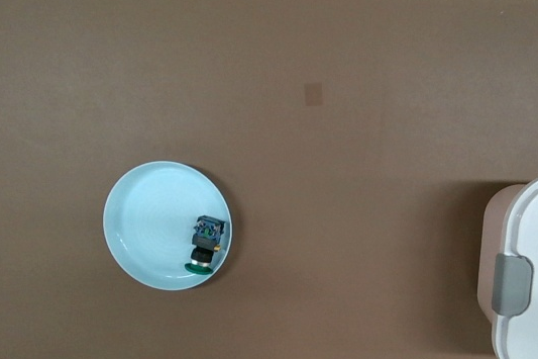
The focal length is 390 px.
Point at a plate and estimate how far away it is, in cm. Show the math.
Pixel: (156, 201)
Endpoints: (103, 225), (230, 225)
Size in pixels = 230 - 103 = 127 px
True size ≈ 18.3 cm
Distance = focal length × true size / size in pixels = 390 × 18.3 / 127 = 56.2 cm
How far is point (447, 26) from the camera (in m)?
0.506
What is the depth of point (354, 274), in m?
0.568
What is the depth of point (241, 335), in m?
0.591
